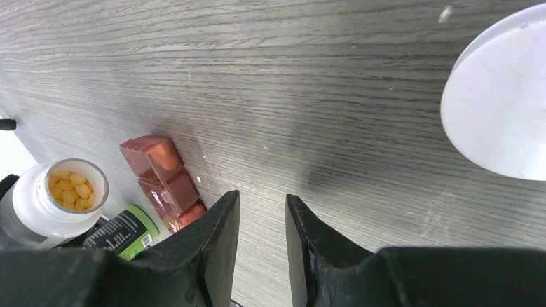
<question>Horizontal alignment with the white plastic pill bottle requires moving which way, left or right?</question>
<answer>Left</answer>
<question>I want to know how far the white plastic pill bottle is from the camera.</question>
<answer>Around 171 mm</answer>
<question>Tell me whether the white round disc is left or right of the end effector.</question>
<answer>Right</answer>
